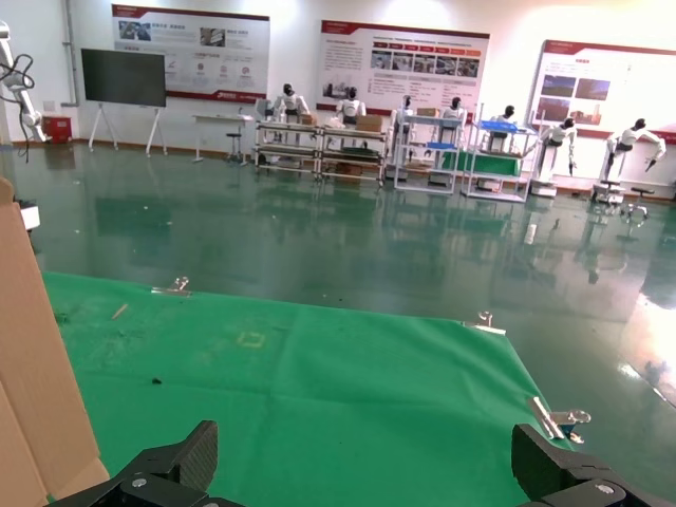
viewer distance to the spot at (635, 105) (meters): 5.14
the spot at (150, 95) distance from the spot at (64, 438) (meters): 5.96
the spot at (64, 438) range from camera (meters): 0.34
the spot at (266, 326) z-depth (meters): 0.69
the spot at (466, 37) to the spot at (196, 36) straight line (meters): 3.42
the spot at (466, 37) depth estimate (meters): 5.13
